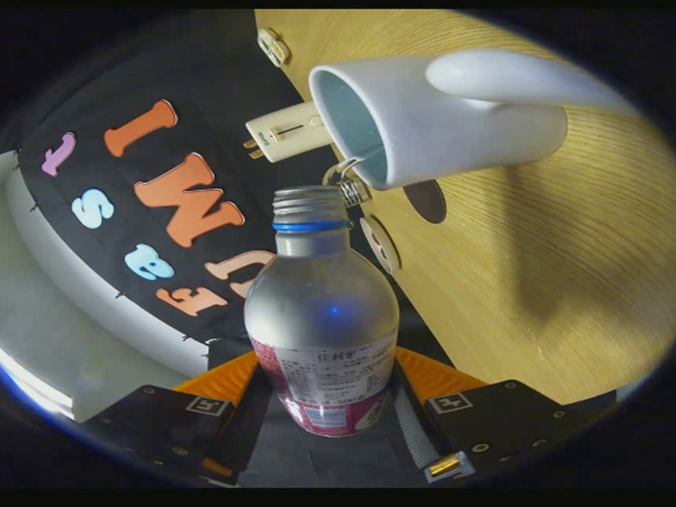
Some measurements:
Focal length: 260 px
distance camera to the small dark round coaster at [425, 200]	326 mm
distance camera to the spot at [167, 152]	630 mm
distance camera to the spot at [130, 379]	1268 mm
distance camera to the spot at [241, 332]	1246 mm
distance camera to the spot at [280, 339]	88 mm
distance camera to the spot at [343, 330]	88 mm
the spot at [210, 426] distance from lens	56 mm
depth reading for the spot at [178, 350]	1290 mm
